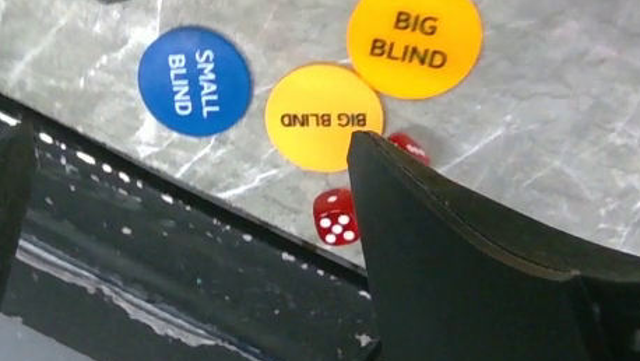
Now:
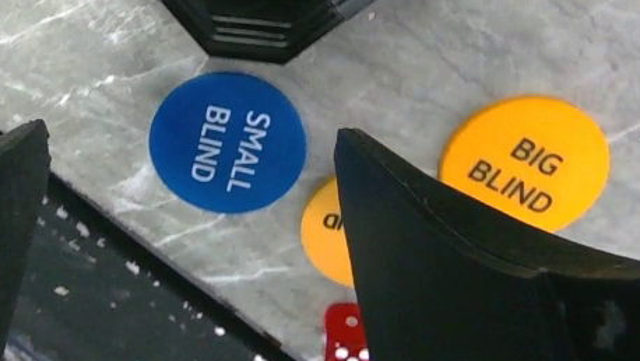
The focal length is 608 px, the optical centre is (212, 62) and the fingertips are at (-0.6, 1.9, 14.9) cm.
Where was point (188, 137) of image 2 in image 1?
[164, 84]
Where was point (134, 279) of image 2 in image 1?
[172, 208]
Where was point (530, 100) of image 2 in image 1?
out of view
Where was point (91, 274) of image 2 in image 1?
[142, 212]
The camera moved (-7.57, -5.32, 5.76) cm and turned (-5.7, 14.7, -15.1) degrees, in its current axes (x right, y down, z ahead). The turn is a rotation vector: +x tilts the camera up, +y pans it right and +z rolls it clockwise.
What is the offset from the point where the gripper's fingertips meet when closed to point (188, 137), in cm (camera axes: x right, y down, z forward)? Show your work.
Match in image 1: (164, 84)
Lens distortion: small
Corrected for the turn = (164, 84) rotated by (5.7, -14.7, 15.1) degrees = (5, -12)
Parallax in x = 5 − 188 = -183 px
Pixels from centre = 5 − 212 = -207 px
Depth = (focal length × move right − pixels from centre × move ahead) / parallax = (608 × (-7.57) − (-207) × 5.76) / (-183) = (-4602.56 − (-1192.32)) / (-183) = -3410.24 / (-183) = 18.6 cm
Right of the camera = (x − centre x) × depth / focal length = (188 − 212) × 18.6 / 608 = -0.7 cm
Down from the camera = (y − centre y) × depth / focal length = (137 − 62) × 18.6 / 608 = 2.3 cm
From the fingertips = (right, down, depth) − fingertips = (-0.7, 2.3, 18.6) − (-0.6, 1.9, 14.9) = (-0.1, 0.4, 3.7) cm
Between the fingers? no
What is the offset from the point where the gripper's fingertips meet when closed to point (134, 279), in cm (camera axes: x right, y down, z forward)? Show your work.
Match in image 1: (172, 208)
Lens distortion: small
Corrected for the turn = (172, 208) rotated by (5.7, -14.7, 15.1) degrees = (-18, 115)
Parallax in y = 115 − 279 = -164 px
Pixels from centre = 115 − 62 = 53 px
Depth = (focal length × move down − pixels from centre × move ahead) / parallax = (608 × (-5.32) − 53 × 5.76) / (-164) = (-3234.56 − 305.28) / (-164) = -3539.84 / (-164) = 21.6 cm
Right of the camera = (x − centre x) × depth / focal length = (134 − 212) × 21.6 / 608 = -2.8 cm
Down from the camera = (y − centre y) × depth / focal length = (279 − 62) × 21.6 / 608 = 7.7 cm
From the fingertips = (right, down, depth) − fingertips = (-2.8, 7.7, 21.6) − (-0.6, 1.9, 14.9) = (-2.2, 5.8, 6.7) cm
Between the fingers? no
